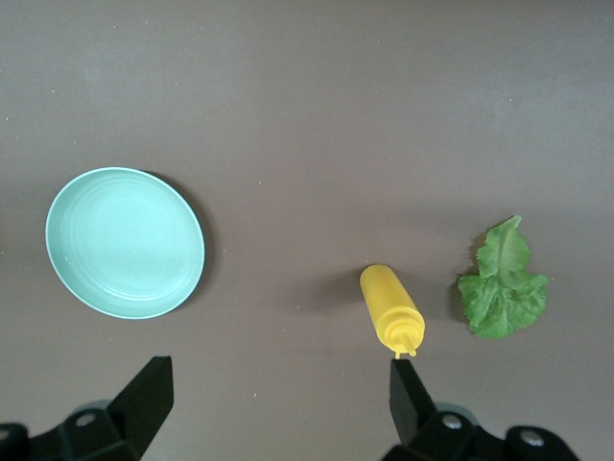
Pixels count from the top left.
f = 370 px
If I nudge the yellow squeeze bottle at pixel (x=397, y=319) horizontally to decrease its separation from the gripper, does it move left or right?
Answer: Left
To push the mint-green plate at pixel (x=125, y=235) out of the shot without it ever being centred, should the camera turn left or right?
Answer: Right
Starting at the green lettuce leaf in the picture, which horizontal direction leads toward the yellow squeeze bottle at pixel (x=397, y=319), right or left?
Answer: Left
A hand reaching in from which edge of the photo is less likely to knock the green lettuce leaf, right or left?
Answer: Left
